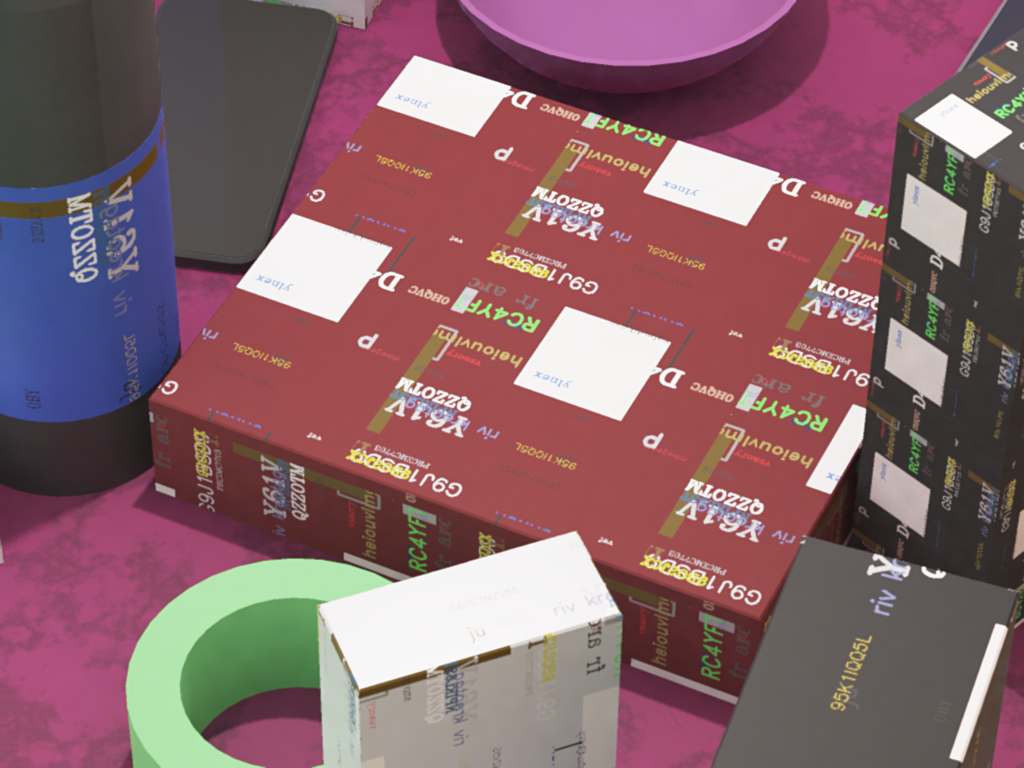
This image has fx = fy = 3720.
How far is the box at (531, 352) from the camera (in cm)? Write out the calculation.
Real size ≈ 24.3 cm
Opposite edges: (261, 253), (858, 473)
Apparent size = √((858 - 261)² + (473 - 253)²) = 636 px
Depth = focal length × real size / apparent size = 3720 × 24.3 / 636 = 142.1 cm
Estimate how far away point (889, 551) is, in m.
1.33
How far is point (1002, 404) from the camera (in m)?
1.24
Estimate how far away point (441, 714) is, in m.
1.12
